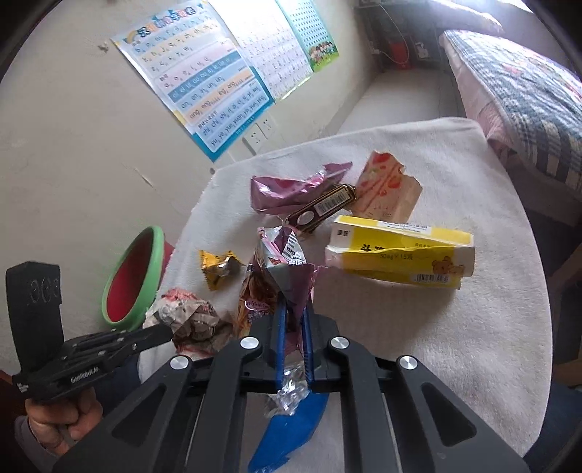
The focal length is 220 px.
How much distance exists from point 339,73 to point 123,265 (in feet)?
4.869

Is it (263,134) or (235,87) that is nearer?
(235,87)

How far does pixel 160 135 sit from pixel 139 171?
0.122 metres

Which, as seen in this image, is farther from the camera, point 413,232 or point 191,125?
point 191,125

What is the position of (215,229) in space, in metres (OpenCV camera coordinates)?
(-0.125, -0.026, 0.352)

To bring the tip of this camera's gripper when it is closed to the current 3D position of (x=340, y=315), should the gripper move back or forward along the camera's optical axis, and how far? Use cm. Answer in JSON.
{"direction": "forward", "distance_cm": 6.7}

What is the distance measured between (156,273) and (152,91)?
0.523m

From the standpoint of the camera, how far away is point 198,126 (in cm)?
58.8

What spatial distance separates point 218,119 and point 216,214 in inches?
18.35

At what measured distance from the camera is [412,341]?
154 millimetres

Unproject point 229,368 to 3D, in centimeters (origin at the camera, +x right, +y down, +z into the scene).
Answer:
(-2.0, 4.1, 6.4)

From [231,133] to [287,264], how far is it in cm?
73.1

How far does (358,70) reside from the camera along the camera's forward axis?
4.054ft

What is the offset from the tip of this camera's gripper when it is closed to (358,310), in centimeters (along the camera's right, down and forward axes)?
(6.0, 2.3, 6.2)

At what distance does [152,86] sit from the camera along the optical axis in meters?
0.422

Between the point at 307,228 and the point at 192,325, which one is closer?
the point at 192,325

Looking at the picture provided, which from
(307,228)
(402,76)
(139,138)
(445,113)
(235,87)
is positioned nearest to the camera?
(307,228)

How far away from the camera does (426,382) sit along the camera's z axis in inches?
2.02

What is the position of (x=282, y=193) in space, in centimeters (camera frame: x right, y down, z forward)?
(-1.2, -6.6, 27.8)

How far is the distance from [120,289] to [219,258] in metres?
0.383

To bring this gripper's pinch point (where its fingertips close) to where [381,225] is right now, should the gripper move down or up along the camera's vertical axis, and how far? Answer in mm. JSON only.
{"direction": "up", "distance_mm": 53}

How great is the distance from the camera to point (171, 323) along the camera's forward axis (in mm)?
171

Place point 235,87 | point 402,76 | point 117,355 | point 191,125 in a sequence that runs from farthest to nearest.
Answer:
point 402,76
point 235,87
point 191,125
point 117,355

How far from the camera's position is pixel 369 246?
0.165 m

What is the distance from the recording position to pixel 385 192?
19.4 centimetres

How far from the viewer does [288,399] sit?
142 mm

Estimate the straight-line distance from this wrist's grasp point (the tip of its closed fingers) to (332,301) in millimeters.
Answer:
89
